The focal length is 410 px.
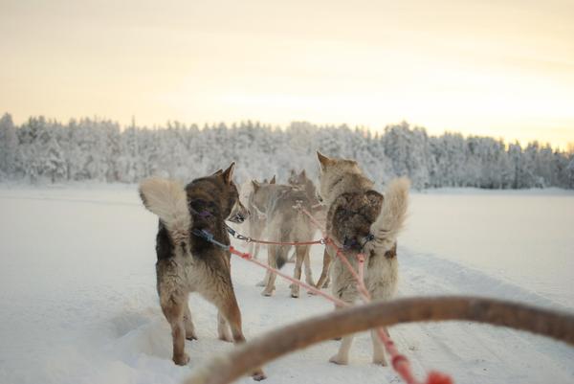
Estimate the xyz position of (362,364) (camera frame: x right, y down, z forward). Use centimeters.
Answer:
(92, 211, 503)

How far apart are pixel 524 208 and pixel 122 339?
42044 mm

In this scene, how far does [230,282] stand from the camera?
4582mm

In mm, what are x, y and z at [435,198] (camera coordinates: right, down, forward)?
(22408, 1009, 61812)

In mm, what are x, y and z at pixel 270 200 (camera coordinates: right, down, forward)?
(-418, 215, 10242)

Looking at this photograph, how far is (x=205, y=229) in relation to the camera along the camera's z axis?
15.7 feet

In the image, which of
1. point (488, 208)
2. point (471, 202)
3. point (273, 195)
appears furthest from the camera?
point (471, 202)

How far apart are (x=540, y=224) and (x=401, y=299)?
2536 cm

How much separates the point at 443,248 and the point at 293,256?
5.51 m

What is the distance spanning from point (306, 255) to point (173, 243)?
539cm

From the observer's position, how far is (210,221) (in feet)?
16.2

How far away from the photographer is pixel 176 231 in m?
4.44

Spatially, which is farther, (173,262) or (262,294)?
(262,294)

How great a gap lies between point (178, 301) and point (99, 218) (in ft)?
74.4

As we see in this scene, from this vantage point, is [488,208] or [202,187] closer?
[202,187]

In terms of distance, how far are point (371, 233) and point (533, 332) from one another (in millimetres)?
3961

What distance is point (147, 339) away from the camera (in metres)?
5.26

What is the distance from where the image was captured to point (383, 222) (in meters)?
4.51

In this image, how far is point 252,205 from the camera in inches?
477

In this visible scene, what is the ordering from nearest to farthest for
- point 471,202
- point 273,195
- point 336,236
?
point 336,236 < point 273,195 < point 471,202

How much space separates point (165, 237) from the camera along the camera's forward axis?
4.61 metres

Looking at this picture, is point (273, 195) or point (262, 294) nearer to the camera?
point (262, 294)

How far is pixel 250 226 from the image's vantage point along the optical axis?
12.7 metres
